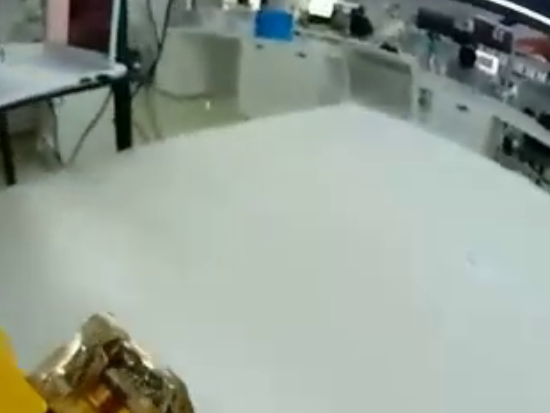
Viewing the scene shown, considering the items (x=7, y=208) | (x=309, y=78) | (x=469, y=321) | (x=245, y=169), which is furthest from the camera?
(x=309, y=78)

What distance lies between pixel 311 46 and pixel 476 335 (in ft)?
8.650

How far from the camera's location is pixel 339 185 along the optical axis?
1.780ft

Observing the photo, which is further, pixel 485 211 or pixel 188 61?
pixel 188 61

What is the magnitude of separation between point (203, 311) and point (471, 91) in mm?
3113

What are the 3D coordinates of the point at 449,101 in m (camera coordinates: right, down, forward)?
(1.072, -0.639, 2.029)

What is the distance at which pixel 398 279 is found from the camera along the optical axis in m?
0.370

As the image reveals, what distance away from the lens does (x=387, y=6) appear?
13.736 ft

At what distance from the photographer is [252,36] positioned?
274.2 centimetres

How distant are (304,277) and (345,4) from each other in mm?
4876

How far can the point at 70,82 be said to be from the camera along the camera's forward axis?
425 millimetres

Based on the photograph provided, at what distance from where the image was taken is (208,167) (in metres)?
0.529

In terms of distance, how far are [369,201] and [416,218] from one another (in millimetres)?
70

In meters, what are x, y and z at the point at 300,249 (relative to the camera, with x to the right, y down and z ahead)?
(0.027, 0.043, 0.387)

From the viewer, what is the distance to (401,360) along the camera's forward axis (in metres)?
0.275

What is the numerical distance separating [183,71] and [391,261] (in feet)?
10.806

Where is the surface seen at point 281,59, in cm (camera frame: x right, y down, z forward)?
(8.6, -103.6, 252.3)

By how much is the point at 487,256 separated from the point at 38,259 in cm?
53.4

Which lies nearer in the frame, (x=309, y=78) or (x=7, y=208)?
(x=7, y=208)

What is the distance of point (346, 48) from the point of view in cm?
193.1

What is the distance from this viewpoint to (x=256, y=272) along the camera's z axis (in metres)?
0.342

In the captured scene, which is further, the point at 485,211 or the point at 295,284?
the point at 485,211

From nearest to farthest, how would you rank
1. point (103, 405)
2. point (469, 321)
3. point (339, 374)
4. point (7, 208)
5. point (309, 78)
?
point (103, 405) → point (339, 374) → point (469, 321) → point (7, 208) → point (309, 78)
